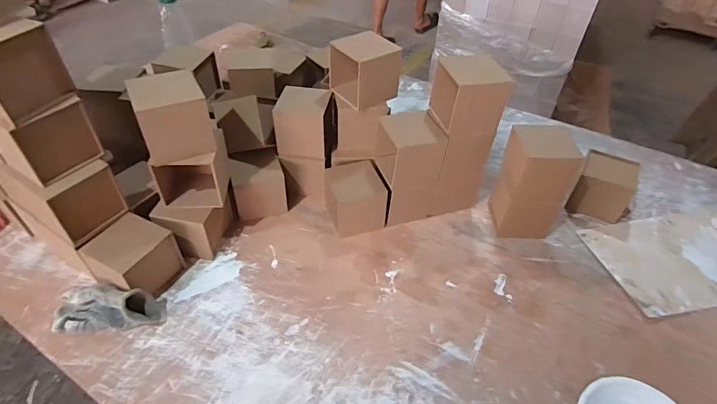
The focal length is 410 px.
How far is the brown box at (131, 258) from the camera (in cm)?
76.5
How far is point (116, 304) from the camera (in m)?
0.69
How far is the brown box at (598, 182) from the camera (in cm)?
96.1
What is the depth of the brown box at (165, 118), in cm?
71.5
